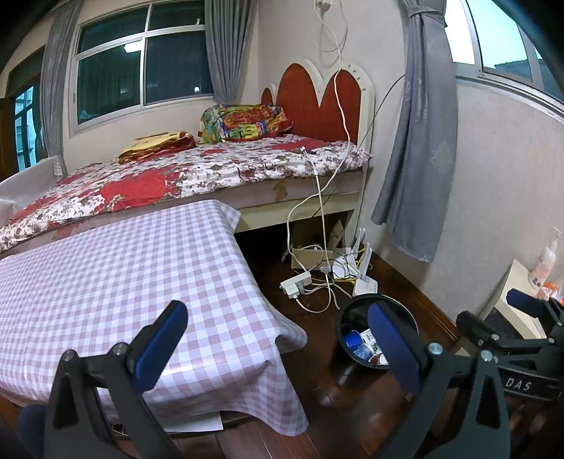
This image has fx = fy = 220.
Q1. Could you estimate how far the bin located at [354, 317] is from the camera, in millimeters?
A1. 600

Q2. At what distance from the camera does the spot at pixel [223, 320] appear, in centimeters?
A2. 28.0

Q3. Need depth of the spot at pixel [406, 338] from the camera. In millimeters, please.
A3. 73

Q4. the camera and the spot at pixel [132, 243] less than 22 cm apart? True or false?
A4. false

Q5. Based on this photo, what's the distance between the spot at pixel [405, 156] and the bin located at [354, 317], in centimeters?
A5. 55.2

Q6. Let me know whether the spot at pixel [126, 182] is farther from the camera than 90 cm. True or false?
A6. false

